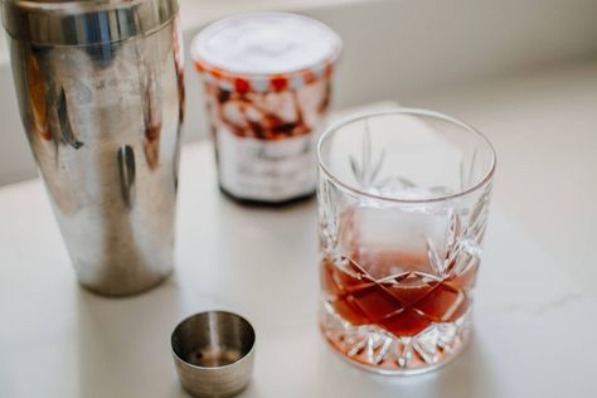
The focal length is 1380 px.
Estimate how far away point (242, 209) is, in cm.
77.7
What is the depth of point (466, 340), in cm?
67.7
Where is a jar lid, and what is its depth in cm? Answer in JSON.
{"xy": [266, 49], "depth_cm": 75.3}
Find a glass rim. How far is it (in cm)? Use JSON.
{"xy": [403, 112], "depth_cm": 69.2}
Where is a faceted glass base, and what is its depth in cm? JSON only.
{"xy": [394, 346], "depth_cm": 65.9}
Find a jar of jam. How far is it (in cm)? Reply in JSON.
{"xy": [267, 101], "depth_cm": 74.0}
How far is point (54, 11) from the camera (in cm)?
60.1
